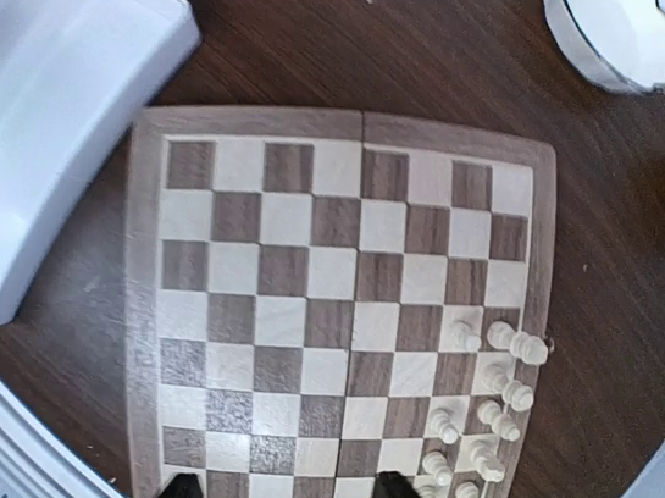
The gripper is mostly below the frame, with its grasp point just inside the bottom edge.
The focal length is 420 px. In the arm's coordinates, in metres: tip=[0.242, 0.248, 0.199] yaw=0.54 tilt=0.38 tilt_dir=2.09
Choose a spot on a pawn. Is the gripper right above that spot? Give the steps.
Pawn: at (467, 496)
Spot straight below the gripper: (284, 356)
Error right in the picture ≈ 0.130 m
Error up in the picture ≈ -0.113 m
Picture right, in the arm's axes = (cos(yaw), sin(yaw)) = (cos(0.54), sin(0.54)) = (0.858, 0.514)
Picture up, in the arm's axes = (-sin(yaw), cos(yaw)) = (-0.514, 0.858)
Move = error right × picture right + error up × picture up = 0.130 × (0.858, 0.514) + (-0.113) × (-0.514, 0.858) = (0.170, -0.030) m
New position = tip + move = (0.242, 0.248) + (0.170, -0.030) = (0.412, 0.218) m
Distance to move = √(0.170² + (-0.030)²) = 0.173 m
Lined up (within 0.02 m)? 0.173 ≥ 0.02, so no
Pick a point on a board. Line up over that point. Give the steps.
Board: at (311, 249)
Spot straight below the gripper: (284, 356)
Error right in the picture ≈ 0.017 m
Error up in the picture ≈ 0.064 m
Picture right, in the arm's axes = (cos(yaw), sin(yaw)) = (cos(0.54), sin(0.54)) = (0.858, 0.514)
Picture up, in the arm's axes = (-sin(yaw), cos(yaw)) = (-0.514, 0.858)
Move = error right × picture right + error up × picture up = 0.017 × (0.858, 0.514) + 0.064 × (-0.514, 0.858) = (-0.018, 0.064) m
New position = tip + move = (0.242, 0.248) + (-0.018, 0.064) = (0.224, 0.312) m
Distance to move = √((-0.018)² + 0.064²) = 0.066 m
Lined up before the move (within 0.02 m)? 0.066 ≥ 0.02, so no
